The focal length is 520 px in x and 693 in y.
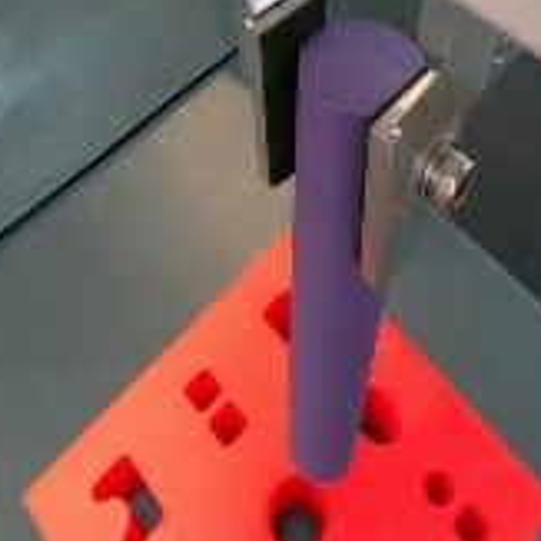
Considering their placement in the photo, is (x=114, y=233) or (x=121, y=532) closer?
(x=121, y=532)

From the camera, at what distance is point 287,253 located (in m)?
0.389

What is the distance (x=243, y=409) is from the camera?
13.21 inches

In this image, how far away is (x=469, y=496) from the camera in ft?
1.002

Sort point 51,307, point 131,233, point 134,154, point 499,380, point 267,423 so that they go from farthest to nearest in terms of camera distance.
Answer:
point 134,154
point 131,233
point 51,307
point 499,380
point 267,423

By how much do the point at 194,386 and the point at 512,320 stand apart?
26.2 cm

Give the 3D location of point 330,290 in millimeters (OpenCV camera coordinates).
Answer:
(18, 5, 155)

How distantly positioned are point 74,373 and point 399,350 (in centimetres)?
24.6

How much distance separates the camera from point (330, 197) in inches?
5.30

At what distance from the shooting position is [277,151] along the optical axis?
14.7 cm

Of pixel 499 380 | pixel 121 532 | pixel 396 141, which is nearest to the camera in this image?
pixel 396 141

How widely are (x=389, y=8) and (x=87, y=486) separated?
36.4 cm

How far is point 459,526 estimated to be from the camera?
0.315 meters

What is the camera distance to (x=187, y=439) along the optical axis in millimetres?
328

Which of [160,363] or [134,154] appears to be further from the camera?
[134,154]

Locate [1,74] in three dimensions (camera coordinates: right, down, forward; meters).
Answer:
(-0.227, -0.124, 0.462)

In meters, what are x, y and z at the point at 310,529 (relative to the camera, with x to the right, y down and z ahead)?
(0.026, 0.127, 0.332)

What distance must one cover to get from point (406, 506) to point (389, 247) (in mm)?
214

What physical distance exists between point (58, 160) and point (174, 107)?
0.117 metres

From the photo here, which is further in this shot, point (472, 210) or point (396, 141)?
point (472, 210)

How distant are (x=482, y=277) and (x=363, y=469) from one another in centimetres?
19.4

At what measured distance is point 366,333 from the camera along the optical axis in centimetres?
17.0

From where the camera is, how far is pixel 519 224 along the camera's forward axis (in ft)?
1.362
